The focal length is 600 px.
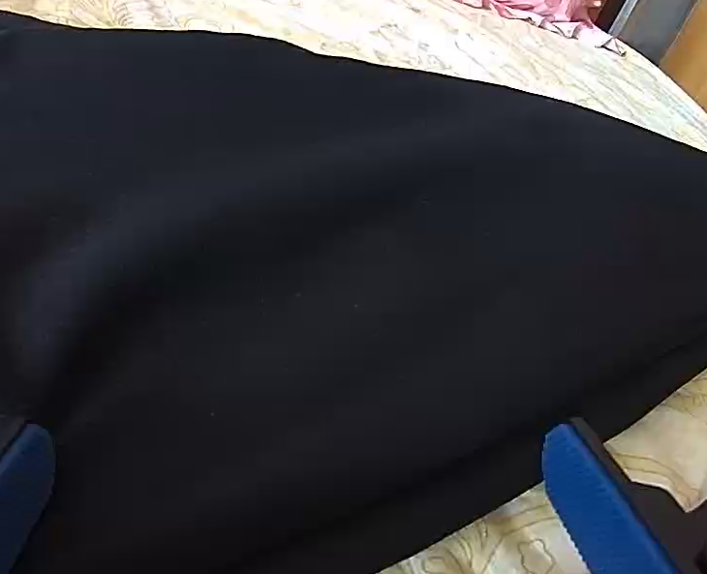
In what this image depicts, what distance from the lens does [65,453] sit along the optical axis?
10.4 cm

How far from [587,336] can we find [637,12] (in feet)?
5.46

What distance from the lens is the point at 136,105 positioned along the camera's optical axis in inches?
6.95

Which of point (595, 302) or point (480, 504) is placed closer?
point (480, 504)

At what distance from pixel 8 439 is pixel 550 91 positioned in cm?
41.7

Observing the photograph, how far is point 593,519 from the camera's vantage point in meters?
0.09

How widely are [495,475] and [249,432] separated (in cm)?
6.3

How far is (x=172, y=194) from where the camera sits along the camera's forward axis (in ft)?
0.51

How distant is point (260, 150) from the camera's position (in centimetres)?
18.1

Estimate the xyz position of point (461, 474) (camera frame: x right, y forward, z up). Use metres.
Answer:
(0.027, 0.138, -0.046)

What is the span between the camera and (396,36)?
36.4 centimetres

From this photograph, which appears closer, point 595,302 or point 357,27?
point 595,302

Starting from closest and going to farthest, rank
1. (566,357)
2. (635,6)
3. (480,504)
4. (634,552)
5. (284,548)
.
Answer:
(634,552)
(284,548)
(480,504)
(566,357)
(635,6)

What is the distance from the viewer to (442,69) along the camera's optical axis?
1.146 feet

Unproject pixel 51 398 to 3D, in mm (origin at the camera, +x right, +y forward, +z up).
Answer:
(-62, 110, -24)

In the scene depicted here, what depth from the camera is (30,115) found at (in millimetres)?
159

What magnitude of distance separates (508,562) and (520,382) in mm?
50

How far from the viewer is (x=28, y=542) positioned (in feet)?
0.29

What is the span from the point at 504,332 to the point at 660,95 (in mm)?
578

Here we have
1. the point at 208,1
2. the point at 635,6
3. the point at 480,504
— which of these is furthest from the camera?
the point at 635,6

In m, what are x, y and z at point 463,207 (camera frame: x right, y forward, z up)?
(0.038, 0.203, 0.027)

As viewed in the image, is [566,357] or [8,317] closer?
[8,317]

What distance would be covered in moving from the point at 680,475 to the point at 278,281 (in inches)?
5.97
